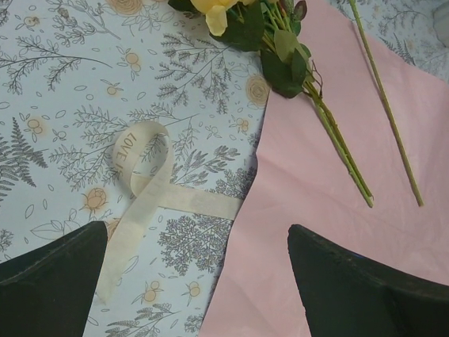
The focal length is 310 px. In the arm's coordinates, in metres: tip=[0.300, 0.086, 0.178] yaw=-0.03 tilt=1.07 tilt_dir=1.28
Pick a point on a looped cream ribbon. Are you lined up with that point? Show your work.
Looped cream ribbon: pixel (154, 192)
Going straight down, the gripper lands at: (124, 232)
Gap right in the picture ≈ 0.025 m
Gap up in the picture ≈ 0.039 m
Picture right, in the arm's axes = (cos(yaw), sin(yaw)) = (cos(-0.03), sin(-0.03)) = (1.000, -0.030)
Picture up, in the arm's axes = (-sin(yaw), cos(yaw)) = (0.030, 1.000)
Move = gap right · picture right + gap up · picture up = 0.025 · (1.000, -0.030) + 0.039 · (0.030, 1.000) = (0.026, 0.038) m
New position = tip + move = (0.300, 0.086) + (0.026, 0.038) = (0.326, 0.124) m
Distance to move = √(0.026² + 0.038²) = 0.046 m
Lined up (within 0.02 m)? 0.046 ≥ 0.02, so no
